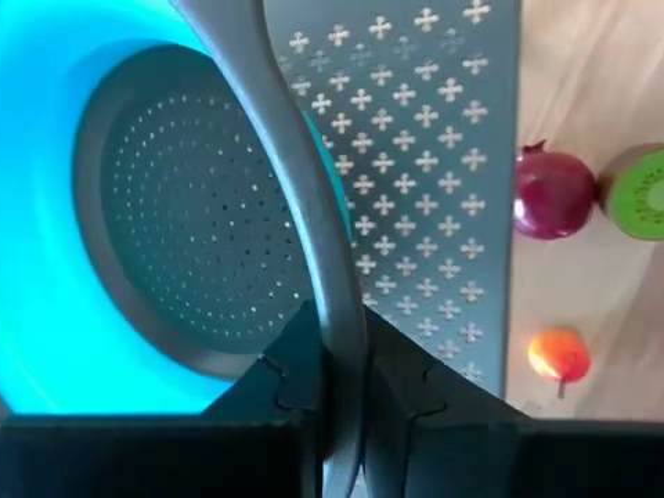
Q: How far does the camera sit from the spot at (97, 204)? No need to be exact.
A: I'd say 173 millimetres.
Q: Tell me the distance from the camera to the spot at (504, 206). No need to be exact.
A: The spot at (504, 206) sits about 163 millimetres away.
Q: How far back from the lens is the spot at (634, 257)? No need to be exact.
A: 271 millimetres from the camera.
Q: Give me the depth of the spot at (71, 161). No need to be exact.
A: Its depth is about 170 millimetres.
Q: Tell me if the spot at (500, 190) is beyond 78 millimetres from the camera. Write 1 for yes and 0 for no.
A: 1
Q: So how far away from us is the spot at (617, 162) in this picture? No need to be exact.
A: About 243 millimetres from the camera.
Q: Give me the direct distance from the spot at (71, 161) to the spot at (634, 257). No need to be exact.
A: 298 millimetres
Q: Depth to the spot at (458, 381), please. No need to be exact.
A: The depth is 69 millimetres.
